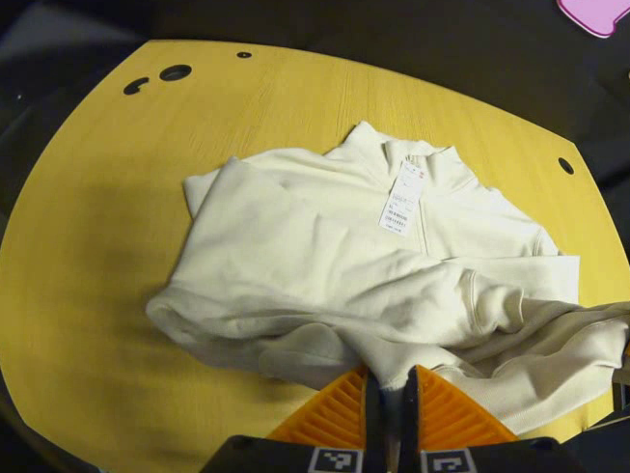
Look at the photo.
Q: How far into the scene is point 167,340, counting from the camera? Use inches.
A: About 10.2 inches.
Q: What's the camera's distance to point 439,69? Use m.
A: The depth is 0.458 meters.
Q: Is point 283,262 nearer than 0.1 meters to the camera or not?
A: No
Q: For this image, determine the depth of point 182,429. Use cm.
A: About 21.8 centimeters.
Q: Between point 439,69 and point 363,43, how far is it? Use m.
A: 0.153 meters or so.
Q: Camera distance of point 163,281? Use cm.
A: It's 28.5 centimeters away.
